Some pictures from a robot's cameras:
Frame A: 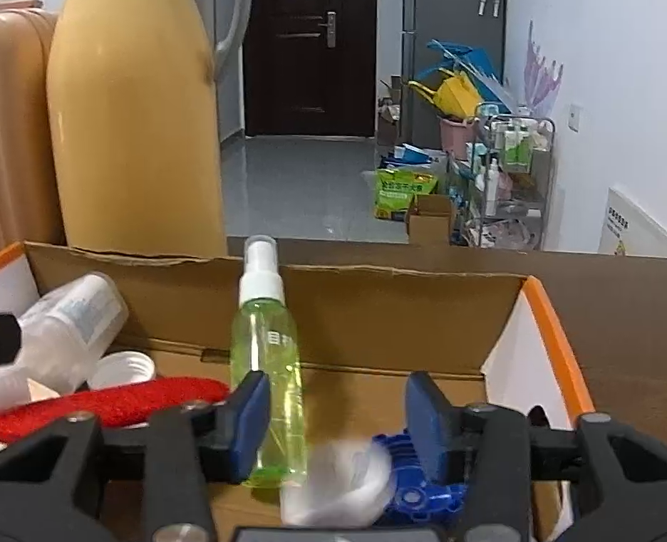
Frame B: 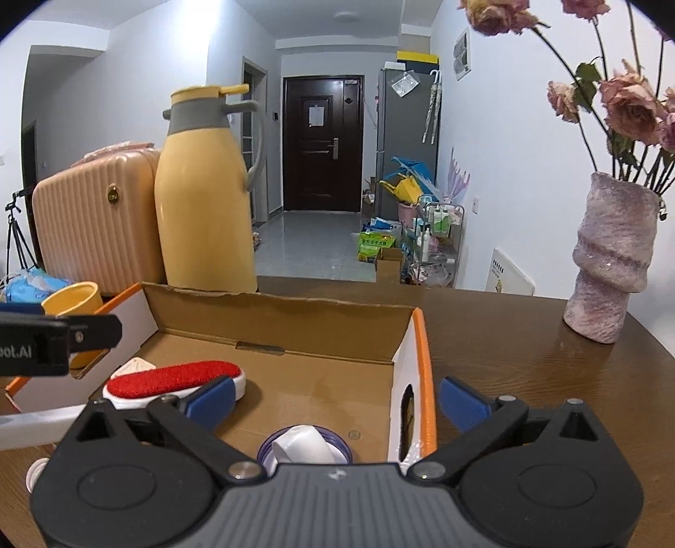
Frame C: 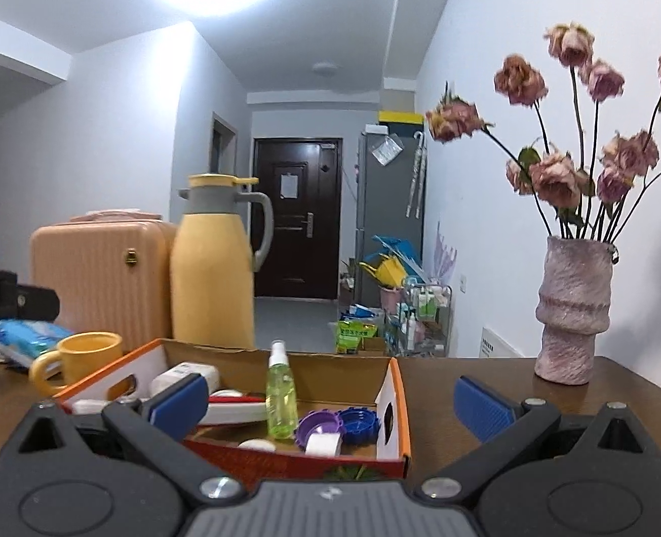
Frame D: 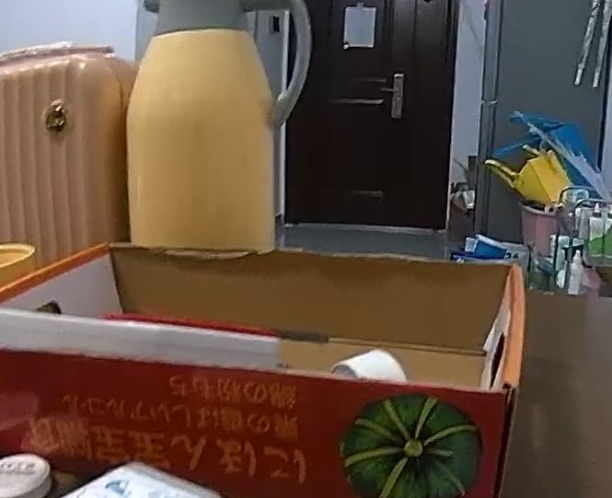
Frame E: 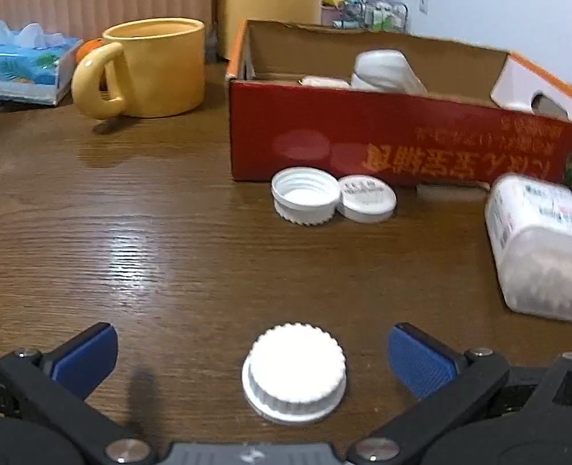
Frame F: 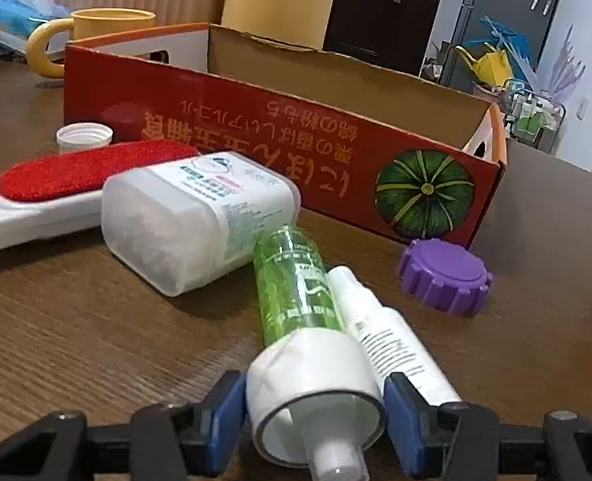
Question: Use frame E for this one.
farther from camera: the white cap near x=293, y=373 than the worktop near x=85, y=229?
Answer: no

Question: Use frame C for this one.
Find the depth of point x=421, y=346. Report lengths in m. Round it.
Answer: The depth is 2.1 m.

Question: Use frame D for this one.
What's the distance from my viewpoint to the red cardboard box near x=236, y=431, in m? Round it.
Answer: 0.3 m or so.

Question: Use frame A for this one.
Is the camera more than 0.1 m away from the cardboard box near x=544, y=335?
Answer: yes

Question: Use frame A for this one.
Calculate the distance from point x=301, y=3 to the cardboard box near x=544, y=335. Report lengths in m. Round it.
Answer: Estimated: 4.5 m.

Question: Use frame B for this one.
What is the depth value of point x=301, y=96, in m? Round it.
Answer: It's about 3.8 m away.

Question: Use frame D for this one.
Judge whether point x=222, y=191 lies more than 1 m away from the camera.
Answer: no

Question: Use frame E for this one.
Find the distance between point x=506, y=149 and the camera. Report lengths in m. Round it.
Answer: About 0.3 m from the camera.

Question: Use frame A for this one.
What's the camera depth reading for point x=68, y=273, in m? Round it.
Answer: I'd say 0.3 m.

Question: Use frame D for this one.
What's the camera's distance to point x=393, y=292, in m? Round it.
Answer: Roughly 0.5 m.

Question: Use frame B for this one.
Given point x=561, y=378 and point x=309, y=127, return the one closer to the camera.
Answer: Point x=561, y=378 is closest.

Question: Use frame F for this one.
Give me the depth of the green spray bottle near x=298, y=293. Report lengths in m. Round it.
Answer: The depth is 0.2 m.

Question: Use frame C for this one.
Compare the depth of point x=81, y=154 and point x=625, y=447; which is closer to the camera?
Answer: Point x=625, y=447.

